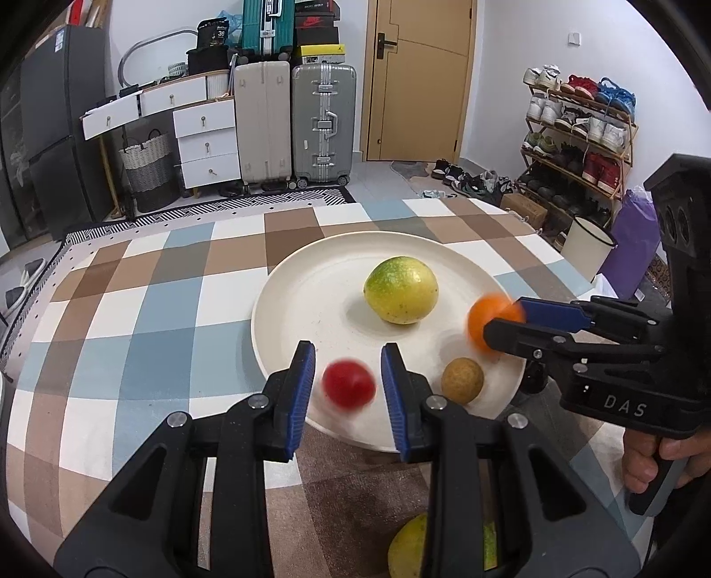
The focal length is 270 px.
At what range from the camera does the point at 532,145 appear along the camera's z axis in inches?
47.82

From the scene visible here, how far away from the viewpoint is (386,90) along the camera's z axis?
1.773 m

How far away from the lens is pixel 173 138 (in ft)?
4.106

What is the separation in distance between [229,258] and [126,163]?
1.572m

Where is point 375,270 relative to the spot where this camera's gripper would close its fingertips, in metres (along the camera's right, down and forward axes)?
(0.019, -0.040, 0.060)

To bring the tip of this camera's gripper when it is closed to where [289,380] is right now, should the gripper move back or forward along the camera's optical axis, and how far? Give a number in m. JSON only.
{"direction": "back", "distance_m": 0.042}

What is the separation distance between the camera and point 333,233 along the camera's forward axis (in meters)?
0.307

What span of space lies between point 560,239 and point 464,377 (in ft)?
4.925

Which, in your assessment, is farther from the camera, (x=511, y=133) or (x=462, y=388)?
(x=511, y=133)

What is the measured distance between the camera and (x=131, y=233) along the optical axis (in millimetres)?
1142

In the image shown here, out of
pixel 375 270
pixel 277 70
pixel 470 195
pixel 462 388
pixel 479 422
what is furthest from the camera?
pixel 470 195

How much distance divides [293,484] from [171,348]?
0.137 m

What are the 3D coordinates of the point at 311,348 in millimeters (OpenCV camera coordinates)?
(-16, 29, 113)

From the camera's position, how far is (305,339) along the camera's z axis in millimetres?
191

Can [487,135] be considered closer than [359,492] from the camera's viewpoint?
No

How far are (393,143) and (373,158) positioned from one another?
0.223 meters

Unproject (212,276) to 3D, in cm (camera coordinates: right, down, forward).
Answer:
(-13.3, -0.2, 24.3)

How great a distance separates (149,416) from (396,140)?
238.8 centimetres

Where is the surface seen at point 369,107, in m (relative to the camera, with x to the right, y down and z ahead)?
(0.159, -1.342, 1.837)

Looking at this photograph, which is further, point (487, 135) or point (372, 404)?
point (487, 135)

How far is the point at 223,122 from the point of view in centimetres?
118.0

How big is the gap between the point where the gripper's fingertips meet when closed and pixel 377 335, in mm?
71

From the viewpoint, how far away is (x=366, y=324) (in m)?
0.205

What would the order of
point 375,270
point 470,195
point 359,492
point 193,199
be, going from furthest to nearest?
point 470,195, point 193,199, point 375,270, point 359,492

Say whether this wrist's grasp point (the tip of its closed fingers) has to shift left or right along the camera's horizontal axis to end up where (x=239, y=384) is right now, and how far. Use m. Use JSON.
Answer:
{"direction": "left", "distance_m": 0.073}

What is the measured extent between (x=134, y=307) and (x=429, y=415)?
26.6 centimetres

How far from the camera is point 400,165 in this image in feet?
6.825
